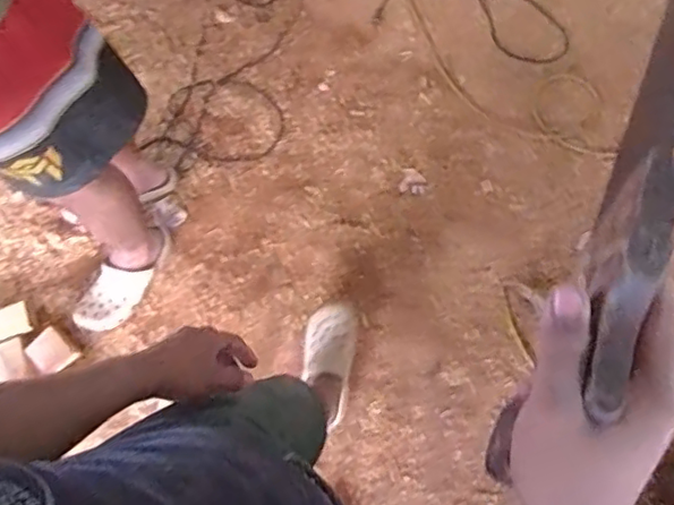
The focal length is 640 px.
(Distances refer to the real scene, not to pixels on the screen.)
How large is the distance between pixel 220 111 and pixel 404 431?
0.948 metres

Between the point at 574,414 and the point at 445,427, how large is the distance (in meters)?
1.168

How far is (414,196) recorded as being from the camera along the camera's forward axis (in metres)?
1.603

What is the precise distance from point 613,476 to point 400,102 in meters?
1.459

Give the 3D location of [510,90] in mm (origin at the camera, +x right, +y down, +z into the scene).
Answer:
(467, -437, 1645)

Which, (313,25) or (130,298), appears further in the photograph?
(313,25)

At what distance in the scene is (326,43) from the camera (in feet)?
5.698

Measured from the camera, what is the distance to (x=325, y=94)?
1.699 metres

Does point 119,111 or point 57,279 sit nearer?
point 119,111

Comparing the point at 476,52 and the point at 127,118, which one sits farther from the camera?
the point at 476,52

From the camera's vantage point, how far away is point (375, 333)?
152.4 centimetres

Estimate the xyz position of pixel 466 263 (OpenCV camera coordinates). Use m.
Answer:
(0.319, 0.023, 1.544)

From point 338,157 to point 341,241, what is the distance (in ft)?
0.752

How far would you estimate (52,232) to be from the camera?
1.663 m

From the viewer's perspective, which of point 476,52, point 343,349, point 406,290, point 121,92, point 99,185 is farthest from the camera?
point 476,52

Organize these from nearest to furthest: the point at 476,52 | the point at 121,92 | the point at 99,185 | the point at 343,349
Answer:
the point at 121,92, the point at 99,185, the point at 343,349, the point at 476,52

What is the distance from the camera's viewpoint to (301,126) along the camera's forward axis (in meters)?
1.686

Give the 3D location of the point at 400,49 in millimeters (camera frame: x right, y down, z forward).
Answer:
(180, -570, 1722)

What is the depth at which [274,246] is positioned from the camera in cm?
159.7

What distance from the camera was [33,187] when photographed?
103.5cm

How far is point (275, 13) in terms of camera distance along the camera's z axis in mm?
1786

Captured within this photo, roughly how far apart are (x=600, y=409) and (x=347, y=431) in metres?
1.201

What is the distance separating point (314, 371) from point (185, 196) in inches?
23.12
